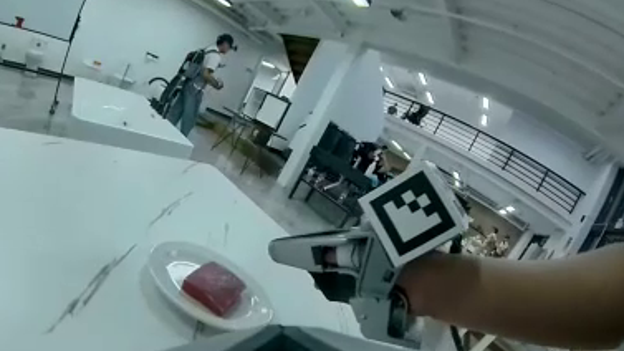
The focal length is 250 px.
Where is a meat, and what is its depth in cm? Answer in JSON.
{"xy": [212, 283], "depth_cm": 30.7}
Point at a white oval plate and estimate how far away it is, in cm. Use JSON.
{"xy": [171, 260], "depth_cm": 32.3}
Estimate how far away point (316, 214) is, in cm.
360.5
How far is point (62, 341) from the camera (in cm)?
16.2
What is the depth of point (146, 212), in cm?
40.5
